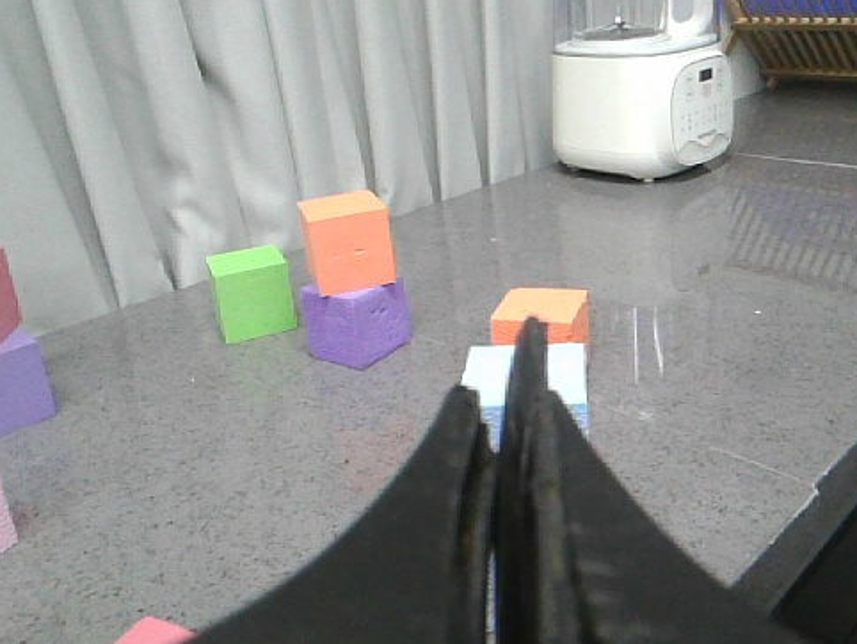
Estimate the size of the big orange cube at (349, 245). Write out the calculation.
True size ≈ 7.5 cm
Opposite edges: (341, 195), (356, 288)
Apparent size = √((356 − 341)² + (288 − 195)²) = 94 px
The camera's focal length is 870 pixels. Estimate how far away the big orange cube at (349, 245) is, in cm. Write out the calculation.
Distance from the camera = focal length × true size / apparent size = 870 × 7.5 / 94 = 69.4 cm
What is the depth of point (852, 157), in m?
1.179
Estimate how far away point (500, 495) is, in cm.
11.6
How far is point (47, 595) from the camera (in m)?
0.461
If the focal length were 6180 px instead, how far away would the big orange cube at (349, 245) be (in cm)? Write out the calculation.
Distance from the camera = focal length × true size / apparent size = 6180 × 7.5 / 94 = 493.1 cm
